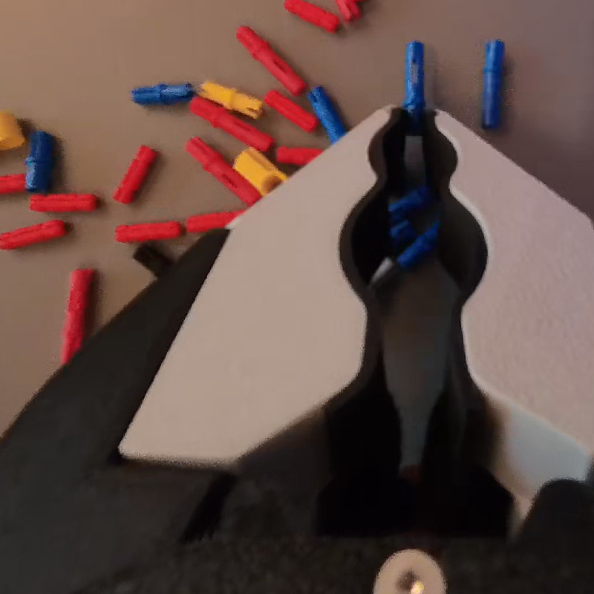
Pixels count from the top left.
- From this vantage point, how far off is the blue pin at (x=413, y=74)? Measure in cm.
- 14.4 centimeters
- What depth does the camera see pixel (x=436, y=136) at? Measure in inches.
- 4.5 inches
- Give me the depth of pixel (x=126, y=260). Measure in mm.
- 167 millimeters
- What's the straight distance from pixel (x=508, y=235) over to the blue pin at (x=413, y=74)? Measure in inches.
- 2.9 inches
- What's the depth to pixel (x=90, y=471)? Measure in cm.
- 7.3 centimeters
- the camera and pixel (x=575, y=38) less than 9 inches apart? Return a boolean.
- true
